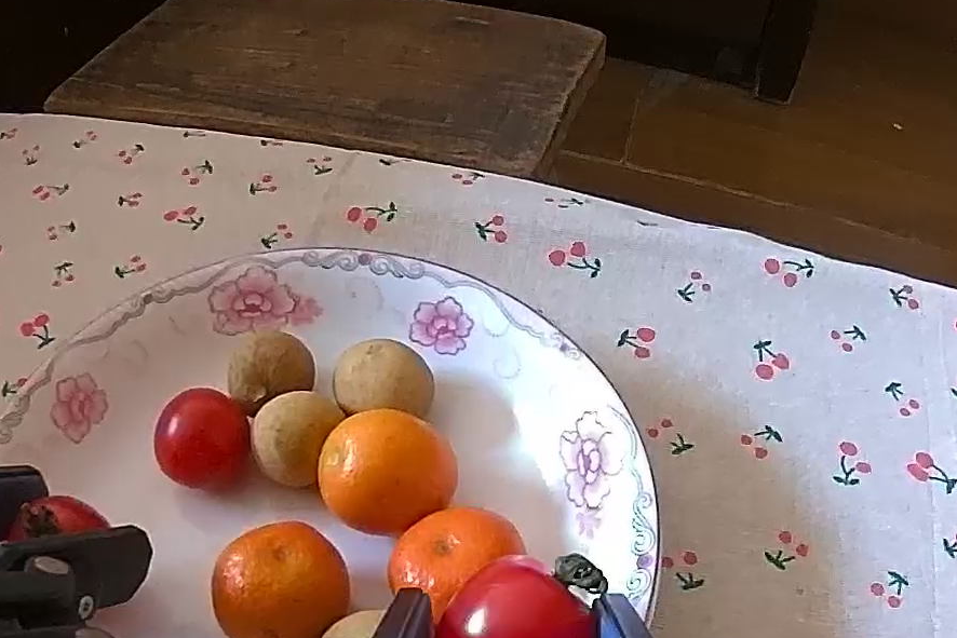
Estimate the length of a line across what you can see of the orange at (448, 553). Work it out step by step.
Physical span: about 2.9 cm
Opposite edges: (403, 589), (499, 515)
Span in pixels = sqrt((499 - 403)^2 + (589 - 515)^2) = 121 px
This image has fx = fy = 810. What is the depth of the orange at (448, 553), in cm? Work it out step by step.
Distance from the camera = focal length * physical span / span in pixels = 810 * 2.9 / 121 = 19.4 cm
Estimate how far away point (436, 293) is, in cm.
24.2
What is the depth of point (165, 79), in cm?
36.8
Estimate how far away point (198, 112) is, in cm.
34.9
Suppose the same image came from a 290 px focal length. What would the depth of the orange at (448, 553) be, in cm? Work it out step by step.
Distance from the camera = focal length * physical span / span in pixels = 290 * 2.9 / 121 = 7.0 cm
